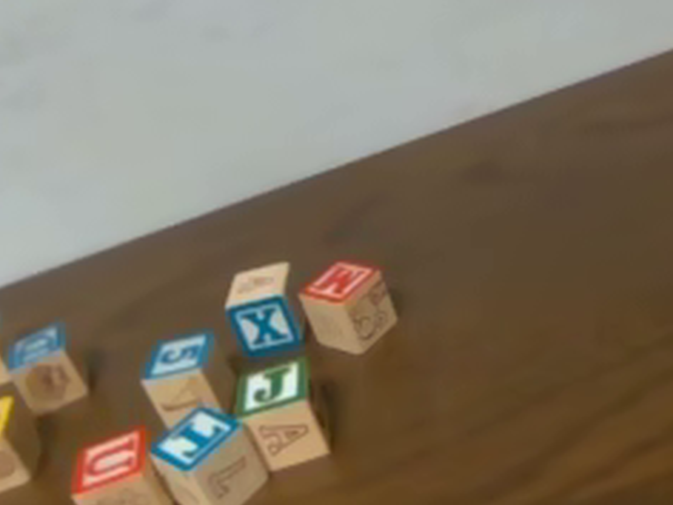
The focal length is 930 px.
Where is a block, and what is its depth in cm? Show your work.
Location: (209, 463)
Edges: (176, 425), (242, 504)
Size in the image = sqrt((242 - 176)**2 + (504 - 425)**2) = 103 px
Real size ~ 4.1 cm
Distance from the camera = focal length * real size / size in the image = 930 * 4.1 / 103 = 37.0 cm
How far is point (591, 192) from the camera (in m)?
0.495
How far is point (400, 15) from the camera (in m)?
0.584
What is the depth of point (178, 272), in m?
0.564
